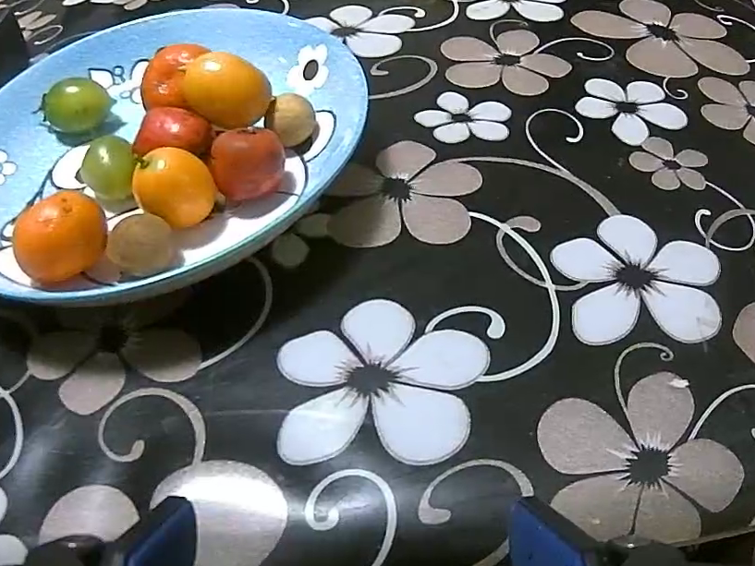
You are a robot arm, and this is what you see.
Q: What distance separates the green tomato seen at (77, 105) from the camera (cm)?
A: 30.7 cm
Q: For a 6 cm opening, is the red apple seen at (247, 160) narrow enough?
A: Yes
